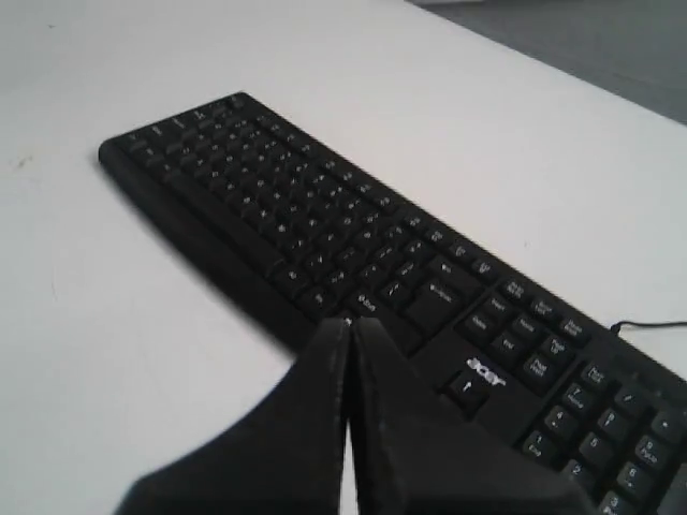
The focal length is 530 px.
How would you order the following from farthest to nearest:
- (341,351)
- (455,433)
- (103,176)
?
(103,176), (341,351), (455,433)

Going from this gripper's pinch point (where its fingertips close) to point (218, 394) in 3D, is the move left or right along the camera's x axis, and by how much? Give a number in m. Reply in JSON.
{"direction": "left", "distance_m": 0.068}

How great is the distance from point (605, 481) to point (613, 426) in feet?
0.10

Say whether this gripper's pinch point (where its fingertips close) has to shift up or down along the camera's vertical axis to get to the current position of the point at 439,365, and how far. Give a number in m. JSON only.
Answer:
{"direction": "down", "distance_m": 0.036}

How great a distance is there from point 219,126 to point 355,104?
152mm

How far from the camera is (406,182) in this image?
1.437 ft

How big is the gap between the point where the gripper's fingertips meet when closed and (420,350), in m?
0.18

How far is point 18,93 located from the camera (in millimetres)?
478

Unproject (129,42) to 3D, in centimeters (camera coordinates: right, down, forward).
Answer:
(-22.9, -20.9, 57.4)

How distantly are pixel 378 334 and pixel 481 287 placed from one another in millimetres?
240

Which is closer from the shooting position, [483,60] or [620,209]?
[620,209]

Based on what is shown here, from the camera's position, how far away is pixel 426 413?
76 mm

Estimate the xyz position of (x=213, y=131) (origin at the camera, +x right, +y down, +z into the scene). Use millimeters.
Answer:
(-104, -85, 426)

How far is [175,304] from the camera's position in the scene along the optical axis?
32.3 cm

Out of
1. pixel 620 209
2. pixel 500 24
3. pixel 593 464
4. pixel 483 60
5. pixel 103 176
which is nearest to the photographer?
pixel 593 464

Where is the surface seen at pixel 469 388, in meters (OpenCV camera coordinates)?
(0.066, 0.079, 0.278)

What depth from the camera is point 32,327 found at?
0.30 metres

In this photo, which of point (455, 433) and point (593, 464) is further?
point (593, 464)

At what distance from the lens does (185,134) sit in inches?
16.59

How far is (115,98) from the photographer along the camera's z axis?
49.0 cm

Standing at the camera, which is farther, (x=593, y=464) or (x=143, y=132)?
(x=143, y=132)

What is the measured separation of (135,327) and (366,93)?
34.0cm

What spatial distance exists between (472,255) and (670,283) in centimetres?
15.0

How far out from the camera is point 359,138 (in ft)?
1.57

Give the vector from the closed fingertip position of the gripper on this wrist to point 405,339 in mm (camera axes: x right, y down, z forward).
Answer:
(33, 24, 177)

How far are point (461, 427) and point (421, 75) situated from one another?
1.823 ft

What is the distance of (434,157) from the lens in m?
0.47
